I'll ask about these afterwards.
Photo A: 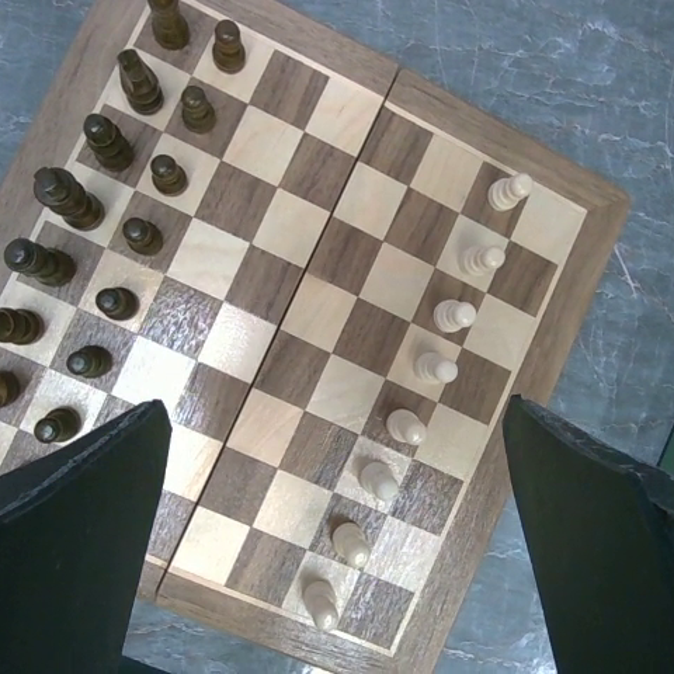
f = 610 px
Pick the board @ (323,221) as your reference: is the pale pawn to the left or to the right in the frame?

Right

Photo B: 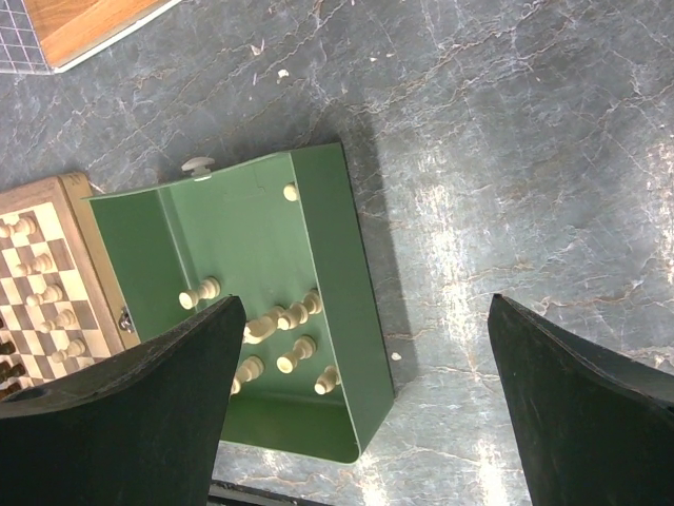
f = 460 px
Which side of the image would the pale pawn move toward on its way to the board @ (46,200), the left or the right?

Left

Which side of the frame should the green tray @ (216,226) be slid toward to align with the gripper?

Right

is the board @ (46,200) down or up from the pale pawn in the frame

Up

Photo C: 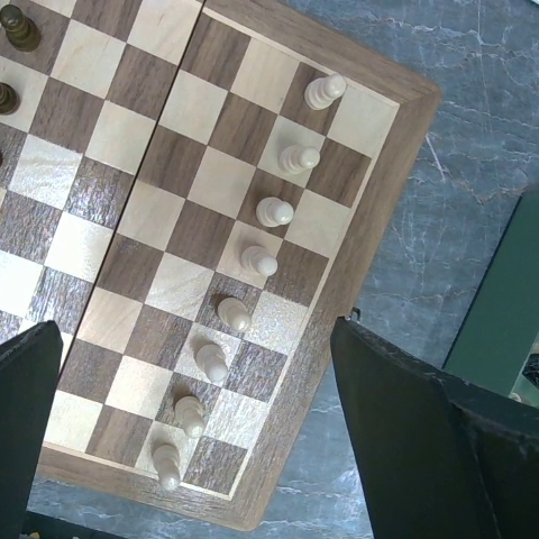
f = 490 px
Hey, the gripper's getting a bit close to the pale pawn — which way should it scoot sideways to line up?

Right

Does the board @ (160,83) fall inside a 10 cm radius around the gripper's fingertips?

No

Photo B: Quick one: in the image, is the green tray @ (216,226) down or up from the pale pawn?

Up

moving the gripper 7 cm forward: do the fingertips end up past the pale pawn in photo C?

No

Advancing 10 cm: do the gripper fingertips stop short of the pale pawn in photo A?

Yes

